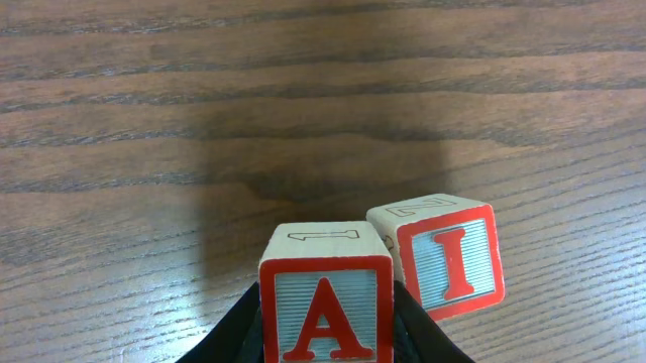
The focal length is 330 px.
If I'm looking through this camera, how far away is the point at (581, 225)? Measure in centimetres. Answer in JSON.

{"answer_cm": 13.2}

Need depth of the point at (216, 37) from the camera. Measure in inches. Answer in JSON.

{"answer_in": 4.2}

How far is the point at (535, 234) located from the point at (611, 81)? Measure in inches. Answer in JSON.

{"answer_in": 2.7}

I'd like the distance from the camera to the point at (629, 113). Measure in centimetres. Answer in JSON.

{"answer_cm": 13.2}

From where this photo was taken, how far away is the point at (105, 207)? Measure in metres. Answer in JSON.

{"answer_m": 0.106}

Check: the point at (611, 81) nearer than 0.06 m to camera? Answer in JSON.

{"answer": false}

